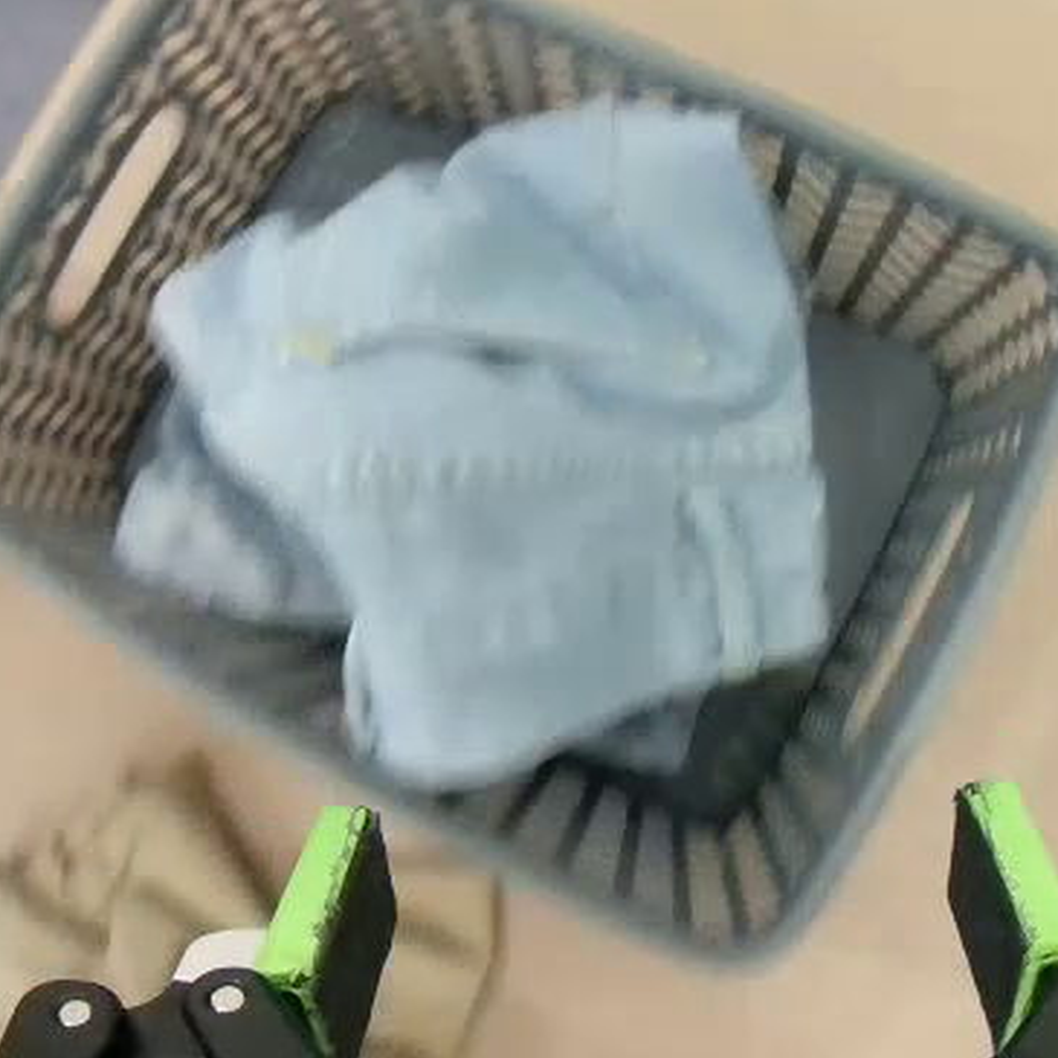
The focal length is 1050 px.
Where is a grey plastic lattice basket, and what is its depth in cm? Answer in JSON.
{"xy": [282, 18], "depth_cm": 33.7}
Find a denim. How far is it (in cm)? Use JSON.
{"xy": [505, 384], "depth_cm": 28.0}
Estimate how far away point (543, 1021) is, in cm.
35.7
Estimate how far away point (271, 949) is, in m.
0.097
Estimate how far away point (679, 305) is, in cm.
29.8
